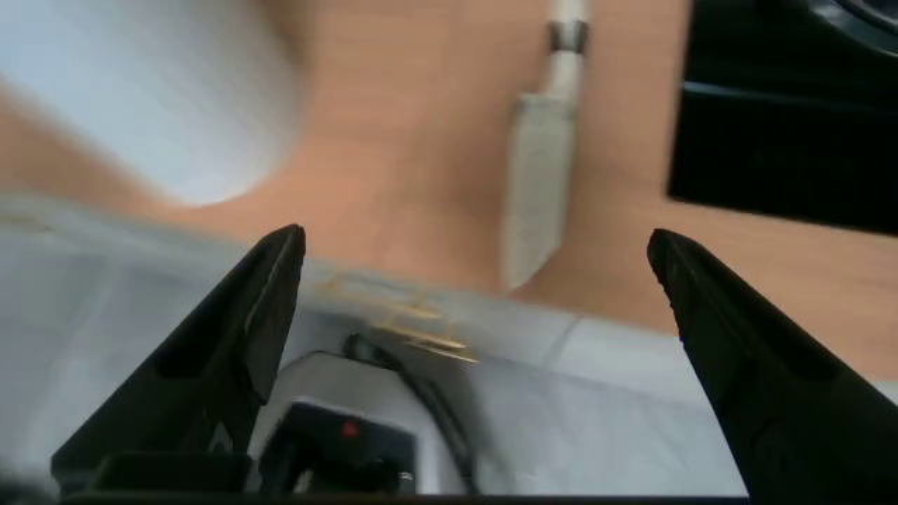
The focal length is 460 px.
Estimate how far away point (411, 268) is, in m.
0.34
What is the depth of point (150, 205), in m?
0.40
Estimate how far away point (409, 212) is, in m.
0.35
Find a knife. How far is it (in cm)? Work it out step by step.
Position in the image: (540, 183)
Endpoints: (510, 140), (573, 148)
Apparent size = sqrt((573 - 510)^2 + (148 - 140)^2) = 64 px
True size ≈ 4.8 cm
Distance from the camera = focal length * true size / apparent size = 460 * 4.8 / 64 = 34.5 cm
